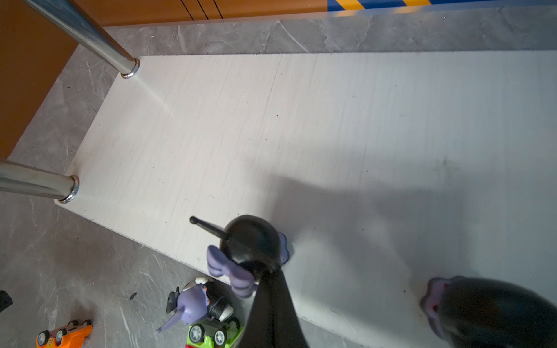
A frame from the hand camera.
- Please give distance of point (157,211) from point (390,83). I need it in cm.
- 22.5 centimetres
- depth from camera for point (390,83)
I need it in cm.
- 15.4 centimetres
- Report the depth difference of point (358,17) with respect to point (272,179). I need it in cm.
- 10.8 centimetres
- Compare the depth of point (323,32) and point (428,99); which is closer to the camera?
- point (428,99)
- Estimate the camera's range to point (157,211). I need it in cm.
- 18.1 centimetres
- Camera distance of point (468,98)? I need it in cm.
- 13.5 centimetres
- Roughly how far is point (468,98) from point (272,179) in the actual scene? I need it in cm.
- 14.8 centimetres
